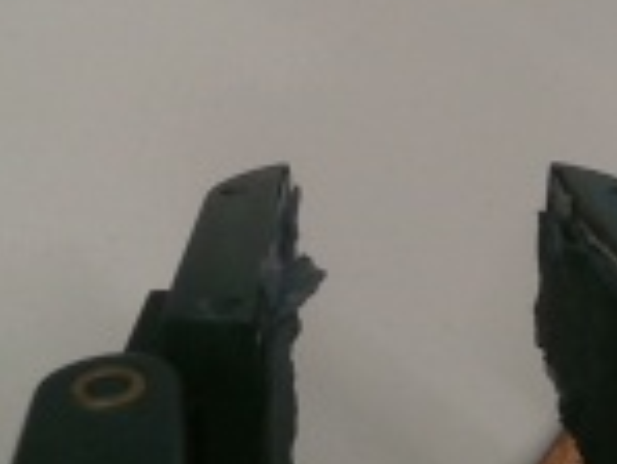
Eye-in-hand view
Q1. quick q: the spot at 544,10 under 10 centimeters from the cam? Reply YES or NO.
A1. NO

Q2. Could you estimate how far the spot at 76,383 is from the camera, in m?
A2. Approximately 0.075 meters

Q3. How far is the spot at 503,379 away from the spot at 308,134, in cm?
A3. Approximately 5.9 centimeters

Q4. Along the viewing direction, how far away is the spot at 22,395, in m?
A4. Approximately 0.163 meters

